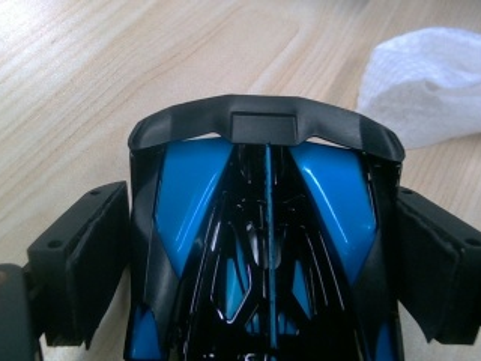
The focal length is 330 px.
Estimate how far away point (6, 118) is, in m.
0.120
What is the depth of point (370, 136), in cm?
7.7
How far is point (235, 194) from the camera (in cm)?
7.3
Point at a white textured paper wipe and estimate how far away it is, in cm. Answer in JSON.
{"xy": [448, 81], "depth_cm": 11.5}
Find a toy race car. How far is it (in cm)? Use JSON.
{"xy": [277, 244], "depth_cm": 6.9}
